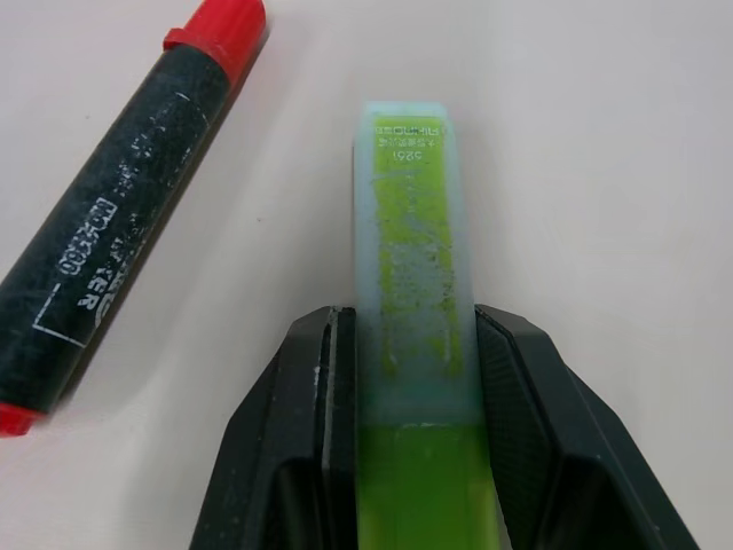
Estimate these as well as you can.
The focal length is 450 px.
Depth-wise, pixel (255, 437) or the point at pixel (410, 288): which comes first?
Answer:
Pixel (255, 437).
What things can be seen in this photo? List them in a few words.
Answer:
Marker, green and translucent object, black gripper fingers, pale surface
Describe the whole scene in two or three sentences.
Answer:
Two black gripper fingers hold a long, flat object that is bright green at the near end and translucent with a worn green label at the far end. To the left, a dark marker with red ends lies diagonally. Everything is seen against a plain, pale surface.
What's the camera depth reading for pixel (168, 487)?
Answer:
~0.086 m.
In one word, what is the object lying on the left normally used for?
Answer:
Writing
